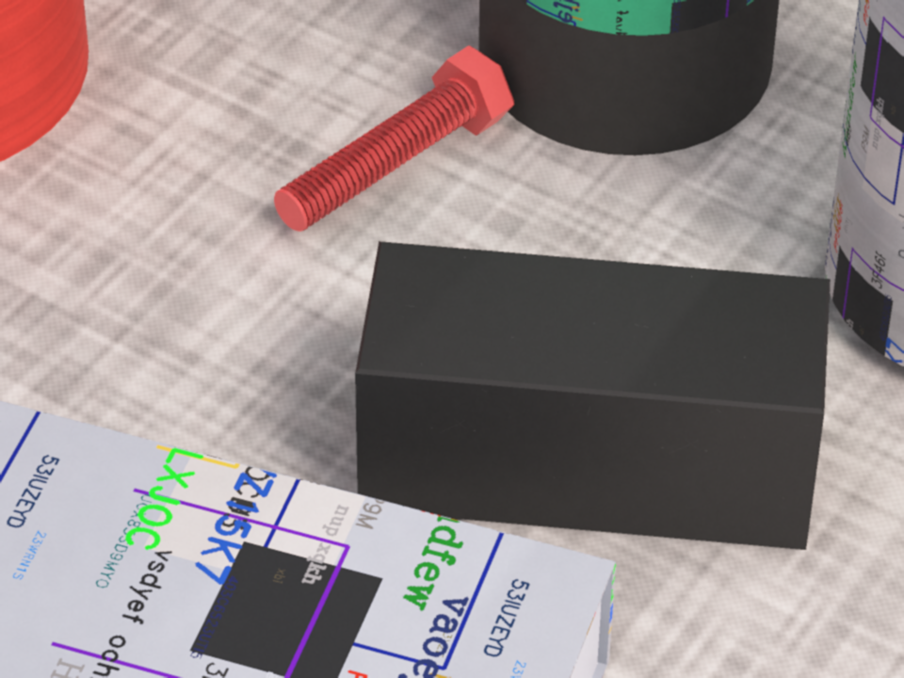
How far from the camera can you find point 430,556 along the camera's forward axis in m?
0.692

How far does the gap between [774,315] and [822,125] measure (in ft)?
0.406

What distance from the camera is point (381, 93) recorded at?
2.762ft

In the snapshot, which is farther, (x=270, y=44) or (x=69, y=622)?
(x=270, y=44)

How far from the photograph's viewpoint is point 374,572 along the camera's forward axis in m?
0.689

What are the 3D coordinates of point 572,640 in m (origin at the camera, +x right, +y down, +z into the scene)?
(0.025, 0.062, 0.676)

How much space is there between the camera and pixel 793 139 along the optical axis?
0.831 m

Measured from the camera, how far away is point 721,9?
799mm

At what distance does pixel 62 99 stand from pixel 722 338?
0.664 ft

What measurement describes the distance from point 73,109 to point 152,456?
155 mm

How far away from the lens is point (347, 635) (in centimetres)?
67.7

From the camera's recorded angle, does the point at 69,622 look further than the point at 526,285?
No

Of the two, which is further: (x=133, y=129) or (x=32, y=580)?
(x=133, y=129)

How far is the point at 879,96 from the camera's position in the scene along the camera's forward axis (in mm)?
725

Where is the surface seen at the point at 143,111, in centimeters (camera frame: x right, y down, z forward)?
(-7.8, -5.8, 83.7)

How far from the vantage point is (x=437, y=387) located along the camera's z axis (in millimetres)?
712

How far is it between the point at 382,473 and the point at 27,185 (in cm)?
14.0
